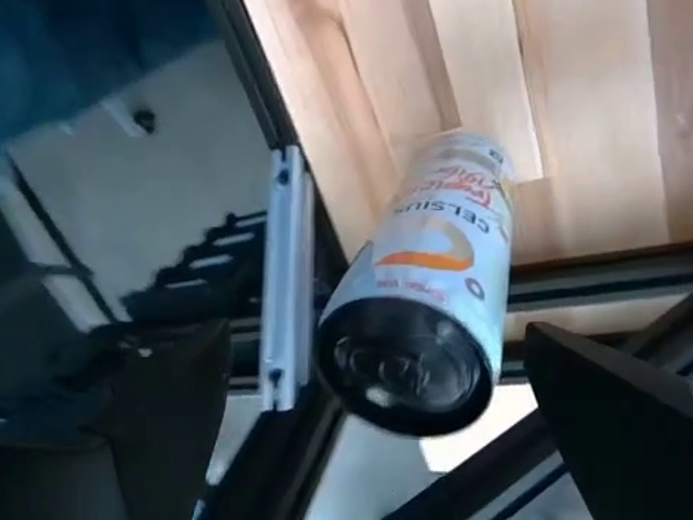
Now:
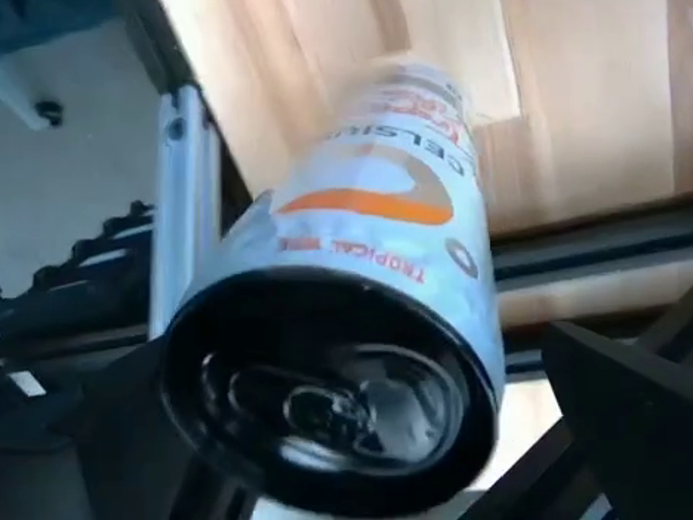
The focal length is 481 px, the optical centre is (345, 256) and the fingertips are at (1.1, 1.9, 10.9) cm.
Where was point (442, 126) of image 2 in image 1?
[478, 195]
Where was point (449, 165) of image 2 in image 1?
[477, 226]
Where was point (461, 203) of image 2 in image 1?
[481, 254]
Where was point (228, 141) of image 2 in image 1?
[320, 186]
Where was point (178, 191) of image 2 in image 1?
[284, 224]
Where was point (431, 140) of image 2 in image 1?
[468, 209]
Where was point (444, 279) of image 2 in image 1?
[462, 303]
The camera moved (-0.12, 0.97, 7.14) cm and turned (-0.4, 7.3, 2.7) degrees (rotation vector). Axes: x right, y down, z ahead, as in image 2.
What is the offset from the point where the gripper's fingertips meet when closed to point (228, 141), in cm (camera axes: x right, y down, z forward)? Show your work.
In image 1: (320, 186)
Lens distortion: small
With the camera's turn undone = (320, 186) rotated by (0.4, -7.3, -2.7) degrees = (254, 184)
Shift in y = 184 − 141 = 43 px
Pixels from centre = 184 − 256 = -72 px
Depth = (focal length × move down − pixels from centre × move ahead) / shift = (481 × 0.97 − (-72) × 7.14) / 43 = (466.57 − (-514.08)) / 43 = 980.65 / 43 = 22.8 cm
Right of the camera = (x − centre x) × depth / focal length = (228 − 345) × 22.8 / 481 = -5.5 cm
Down from the camera = (y − centre y) × depth / focal length = (141 − 256) × 22.8 / 481 = -5.5 cm
Offset = (right, down, depth) − fingertips = (-5.5, -5.5, 22.8) − (1.1, 1.9, 10.9) = (-6.6, -7.4, 11.9) cm
Between the fingers? no
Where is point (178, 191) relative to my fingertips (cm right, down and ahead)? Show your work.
In image 1: (284, 224)
Lens distortion: small
With the camera's turn undone = (284, 224) rotated by (0.4, -7.3, -2.7) degrees = (219, 224)
Shift in x = 219 − 178 = 41 px
Pixels from centre = 219 − 345 = -126 px
Depth = (focal length × move right − pixels from centre × move ahead) / shift = (481 × (-0.12) − (-126) × 7.14) / 41 = (-57.72 − (-899.64)) / 41 = 841.92 / 41 = 20.5 cm
Right of the camera = (x − centre x) × depth / focal length = (178 − 345) × 20.5 / 481 = -7.1 cm
Down from the camera = (y − centre y) × depth / focal length = (191 − 256) × 20.5 / 481 = -2.8 cm
Offset = (right, down, depth) − fingertips = (-7.1, -2.8, 20.5) − (1.1, 1.9, 10.9) = (-8.2, -4.7, 9.6) cm
Between the fingers? no
